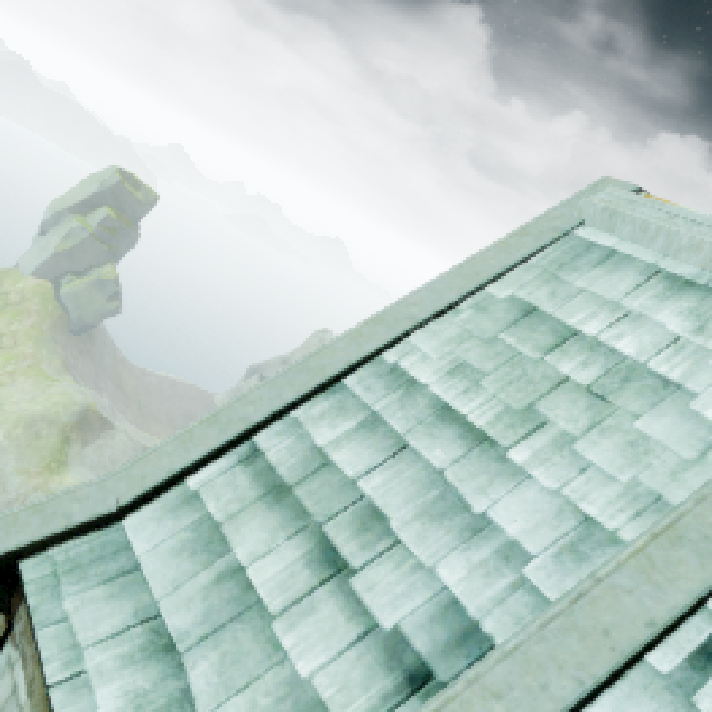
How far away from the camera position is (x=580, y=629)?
583 centimetres

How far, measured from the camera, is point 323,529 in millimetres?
7290

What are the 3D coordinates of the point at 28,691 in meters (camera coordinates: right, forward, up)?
(-2.56, 7.25, -2.53)

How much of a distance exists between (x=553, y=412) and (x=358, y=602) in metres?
2.23

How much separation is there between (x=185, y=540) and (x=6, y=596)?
5.77ft

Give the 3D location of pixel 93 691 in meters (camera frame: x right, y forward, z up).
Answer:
(-1.87, 6.61, -2.30)

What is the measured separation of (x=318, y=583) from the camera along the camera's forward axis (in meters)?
6.90

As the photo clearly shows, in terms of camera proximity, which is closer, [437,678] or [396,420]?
[437,678]

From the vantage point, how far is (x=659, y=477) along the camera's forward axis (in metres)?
6.62

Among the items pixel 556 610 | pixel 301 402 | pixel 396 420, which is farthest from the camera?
pixel 301 402

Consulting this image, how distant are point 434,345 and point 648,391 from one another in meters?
2.16

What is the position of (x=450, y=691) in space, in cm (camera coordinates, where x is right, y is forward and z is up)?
(57, 578, -198)

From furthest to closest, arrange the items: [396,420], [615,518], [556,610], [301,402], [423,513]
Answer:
[301,402] → [396,420] → [423,513] → [615,518] → [556,610]

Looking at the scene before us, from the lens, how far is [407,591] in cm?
658

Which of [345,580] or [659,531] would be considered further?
[345,580]

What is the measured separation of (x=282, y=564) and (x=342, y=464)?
106 cm

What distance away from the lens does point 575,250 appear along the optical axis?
30.2 ft

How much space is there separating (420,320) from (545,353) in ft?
4.70

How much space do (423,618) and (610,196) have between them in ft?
17.7

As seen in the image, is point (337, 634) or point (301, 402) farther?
point (301, 402)

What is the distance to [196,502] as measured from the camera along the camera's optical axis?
8049 millimetres

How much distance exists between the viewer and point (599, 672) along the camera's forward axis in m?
5.58

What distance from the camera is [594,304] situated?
840 cm
